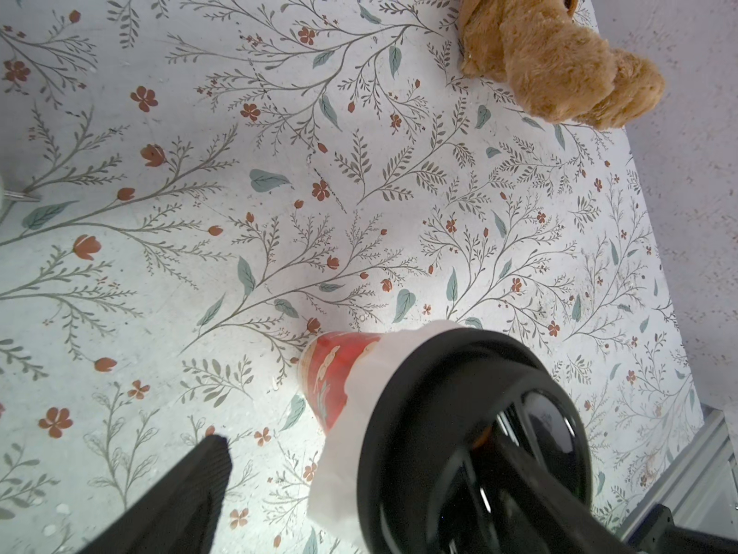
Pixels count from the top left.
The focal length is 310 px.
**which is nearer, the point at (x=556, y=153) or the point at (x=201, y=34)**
The point at (x=201, y=34)

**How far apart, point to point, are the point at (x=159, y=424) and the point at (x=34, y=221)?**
14.7 centimeters

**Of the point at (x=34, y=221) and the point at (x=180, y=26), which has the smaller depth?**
The point at (x=34, y=221)

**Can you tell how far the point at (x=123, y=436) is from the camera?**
20.3 centimeters

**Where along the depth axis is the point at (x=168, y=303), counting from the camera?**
21.6 centimeters

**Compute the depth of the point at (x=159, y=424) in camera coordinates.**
21.1 centimeters

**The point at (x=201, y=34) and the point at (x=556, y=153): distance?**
38.3 centimeters

